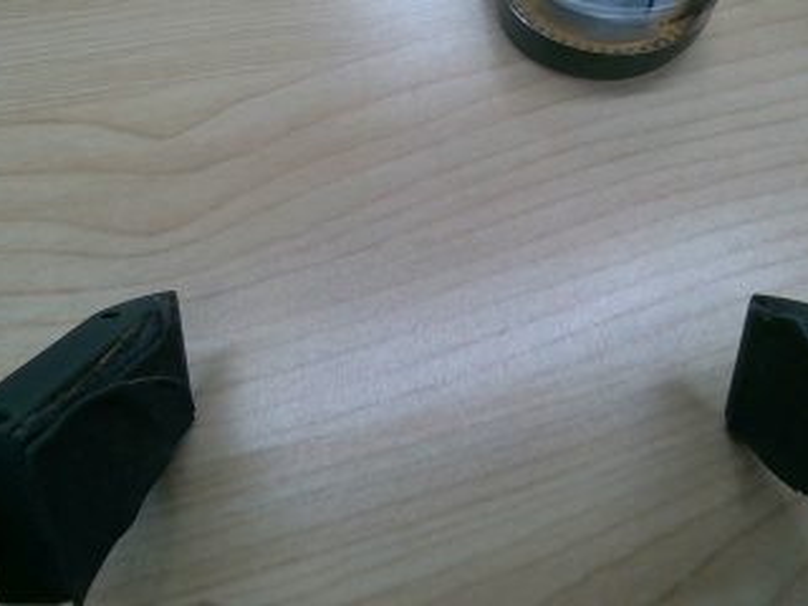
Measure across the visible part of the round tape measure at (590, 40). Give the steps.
Physical span: about 4.0 cm
Edges: (513, 40), (690, 40)
Span in pixels = 690 - 513 = 177 px
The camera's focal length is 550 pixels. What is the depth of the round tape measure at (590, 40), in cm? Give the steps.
Depth = focal length * physical span / span in pixels = 550 * 4.0 / 177 = 12.4 cm
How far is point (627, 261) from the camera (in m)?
0.108
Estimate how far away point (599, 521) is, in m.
0.089
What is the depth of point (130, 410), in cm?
7.0
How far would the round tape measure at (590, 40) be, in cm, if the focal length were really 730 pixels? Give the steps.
Depth = focal length * physical span / span in pixels = 730 * 4.0 / 177 = 16.5 cm
